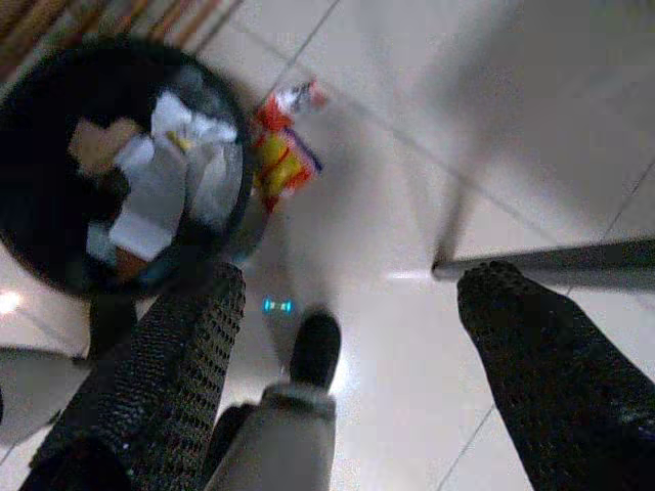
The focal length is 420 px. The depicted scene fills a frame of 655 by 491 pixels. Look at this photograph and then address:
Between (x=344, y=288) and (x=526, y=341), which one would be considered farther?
(x=344, y=288)

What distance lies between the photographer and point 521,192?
2.108 ft

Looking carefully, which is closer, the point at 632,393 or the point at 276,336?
the point at 632,393

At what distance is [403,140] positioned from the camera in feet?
2.133

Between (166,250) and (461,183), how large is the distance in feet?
1.445

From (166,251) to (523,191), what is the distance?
52.4cm

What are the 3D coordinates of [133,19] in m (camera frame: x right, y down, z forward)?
(-0.306, -0.349, 0.656)

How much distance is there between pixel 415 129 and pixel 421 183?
86 millimetres

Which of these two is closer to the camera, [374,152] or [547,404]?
[547,404]

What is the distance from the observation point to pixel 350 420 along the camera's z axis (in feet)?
2.056

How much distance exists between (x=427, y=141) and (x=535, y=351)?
0.615 metres

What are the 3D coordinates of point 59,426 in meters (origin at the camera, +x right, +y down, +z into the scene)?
(-0.037, 0.026, 0.057)

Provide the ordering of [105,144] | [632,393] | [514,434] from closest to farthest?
1. [632,393]
2. [514,434]
3. [105,144]

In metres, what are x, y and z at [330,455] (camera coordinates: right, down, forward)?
(0.002, 0.143, 0.274)

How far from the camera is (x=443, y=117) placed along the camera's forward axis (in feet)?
2.132

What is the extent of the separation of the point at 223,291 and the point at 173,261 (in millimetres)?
389

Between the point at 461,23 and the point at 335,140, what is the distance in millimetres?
274

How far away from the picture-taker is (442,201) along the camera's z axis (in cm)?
64.4

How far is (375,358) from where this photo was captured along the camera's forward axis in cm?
63.1

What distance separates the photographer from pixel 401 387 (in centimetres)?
62.8

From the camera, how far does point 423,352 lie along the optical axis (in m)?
0.630

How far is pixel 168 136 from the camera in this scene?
1.725 feet

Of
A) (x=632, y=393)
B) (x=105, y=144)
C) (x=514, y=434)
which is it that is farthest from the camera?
(x=105, y=144)
